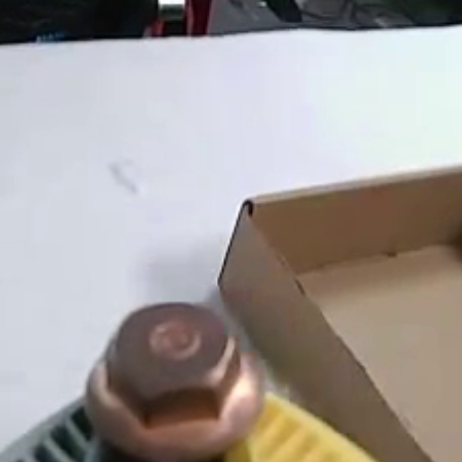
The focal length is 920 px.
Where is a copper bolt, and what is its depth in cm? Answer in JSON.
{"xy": [175, 393], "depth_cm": 10.2}
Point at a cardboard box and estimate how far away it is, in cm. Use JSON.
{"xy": [440, 315], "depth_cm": 41.0}
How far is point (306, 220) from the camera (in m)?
0.388
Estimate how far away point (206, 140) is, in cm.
47.8
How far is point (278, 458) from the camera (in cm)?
9.7
